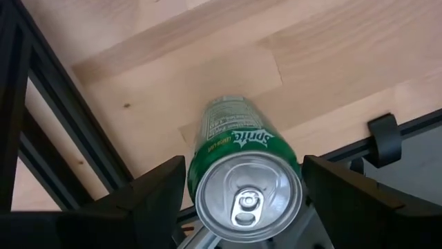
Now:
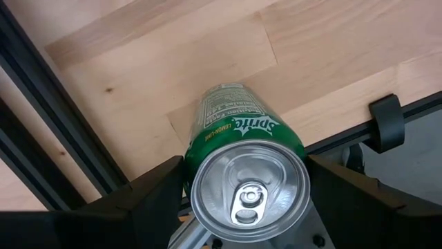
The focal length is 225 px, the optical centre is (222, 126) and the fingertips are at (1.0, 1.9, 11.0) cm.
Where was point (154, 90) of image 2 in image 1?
[168, 106]
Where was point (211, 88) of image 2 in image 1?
[213, 99]
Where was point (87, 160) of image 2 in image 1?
[104, 170]
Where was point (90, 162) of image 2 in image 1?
[107, 171]
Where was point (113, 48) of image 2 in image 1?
[133, 68]
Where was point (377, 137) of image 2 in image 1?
[375, 152]
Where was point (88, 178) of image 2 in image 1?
[105, 186]
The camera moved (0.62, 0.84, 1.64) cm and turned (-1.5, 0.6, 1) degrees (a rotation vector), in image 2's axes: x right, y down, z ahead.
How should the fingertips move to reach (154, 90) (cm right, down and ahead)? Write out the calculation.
Same point in image 1: (168, 106)
Lens distortion: small
Corrected for the turn = (168, 106) rotated by (1.5, -0.6, -1) degrees = (165, 101)
Parallax in x = 165 − 154 = 11 px
Pixels from centre = 165 − 222 = -57 px
Depth = (focal length × move right − pixels from centre × move ahead) / parallax = (225 × 0.62 − (-57) × 1.64) / 11 = (139.5 − (-93.48)) / 11 = 232.98 / 11 = 21.2 cm
Right of the camera = (x − centre x) × depth / focal length = (154 − 222) × 21.2 / 225 = -6.4 cm
Down from the camera = (y − centre y) × depth / focal length = (90 − 126) × 21.2 / 225 = -3.4 cm
From the fingertips = (right, down, depth) − fingertips = (-6.4, -3.4, 21.2) − (1.0, 1.9, 11.0) = (-7.4, -5.3, 10.2) cm
Between the fingers? no
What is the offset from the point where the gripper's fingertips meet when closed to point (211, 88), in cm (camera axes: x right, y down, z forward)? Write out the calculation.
Same point in image 1: (213, 99)
Lens distortion: small
Corrected for the turn = (213, 99) rotated by (1.5, -0.6, -1) degrees = (210, 93)
Parallax in y = 93 − 88 = 5 px, too small to triangulate
Depth ≈ 19.9 cm
Right of the camera = (x − centre x) × depth / focal length = (211 − 222) × 19.9 / 225 = -1.0 cm
Down from the camera = (y − centre y) × depth / focal length = (88 − 126) × 19.9 / 225 = -3.4 cm
From the fingertips = (right, down, depth) − fingertips = (-1.0, -3.4, 19.9) − (1.0, 1.9, 11.0) = (-2.0, -5.3, 8.9) cm
Between the fingers? no
